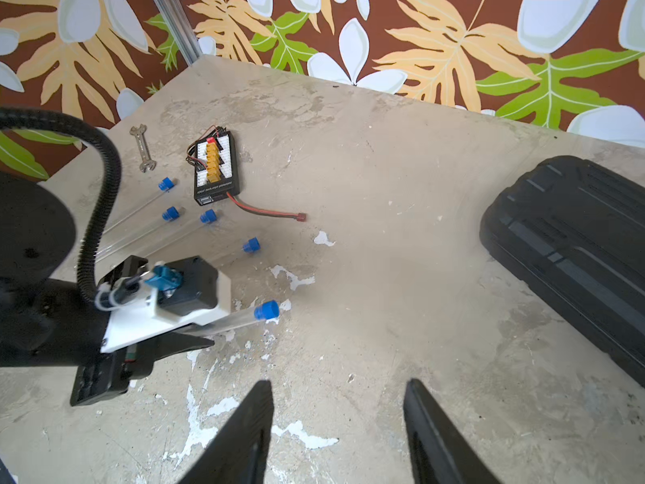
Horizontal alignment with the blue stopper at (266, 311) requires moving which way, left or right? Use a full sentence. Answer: To reach the blue stopper at (266, 311), the hand has to go left.
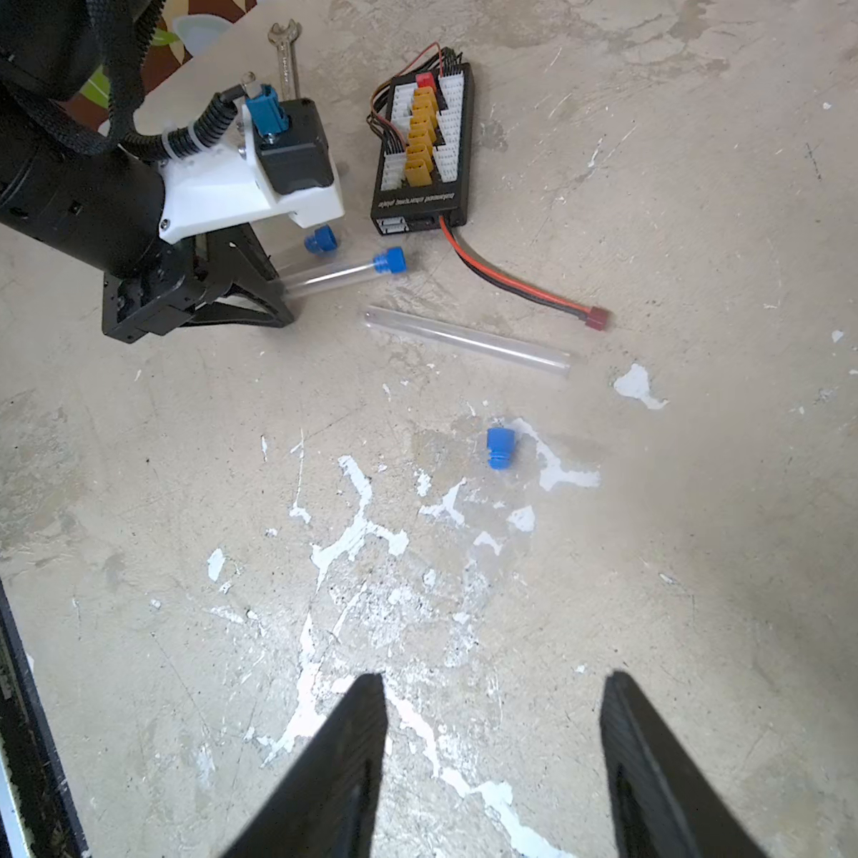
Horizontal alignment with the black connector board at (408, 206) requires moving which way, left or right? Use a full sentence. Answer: To reach the black connector board at (408, 206), the hand has to go left.
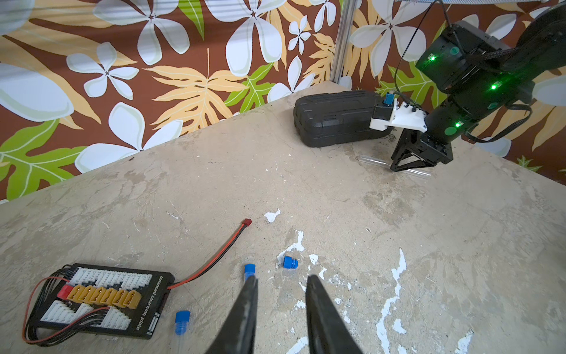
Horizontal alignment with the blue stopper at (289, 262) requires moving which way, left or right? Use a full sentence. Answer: To reach the blue stopper at (289, 262), the hand has to go right.
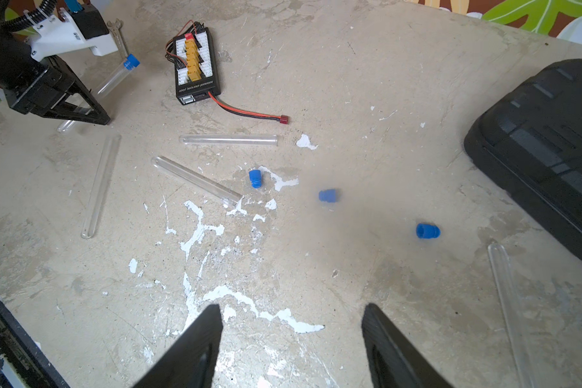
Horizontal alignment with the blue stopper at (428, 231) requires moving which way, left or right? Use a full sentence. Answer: To reach the blue stopper at (428, 231), the hand has to go right.
